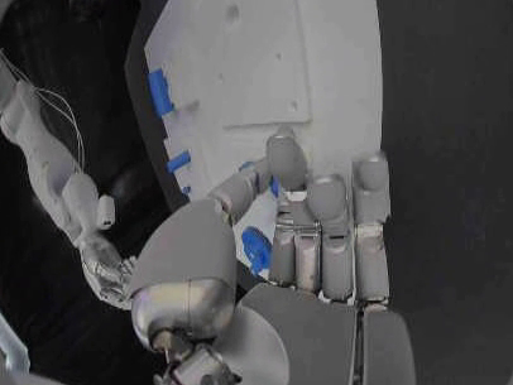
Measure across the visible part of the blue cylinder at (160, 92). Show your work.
Real size ≈ 6.2 cm
Opposite edges: (154, 70), (166, 114)
Size in the image = √((166 - 154)² + (114 - 70)²) = 46 px
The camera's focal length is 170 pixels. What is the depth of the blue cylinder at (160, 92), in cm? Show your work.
Depth = focal length × real size / size in the image = 170 × 6.2 / 46 = 22.9 cm
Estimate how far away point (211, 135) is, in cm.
21.9
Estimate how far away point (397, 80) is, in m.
0.077
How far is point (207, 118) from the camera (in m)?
0.208
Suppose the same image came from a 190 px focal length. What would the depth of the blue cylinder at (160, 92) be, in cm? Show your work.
Depth = focal length × real size / size in the image = 190 × 6.2 / 46 = 25.6 cm
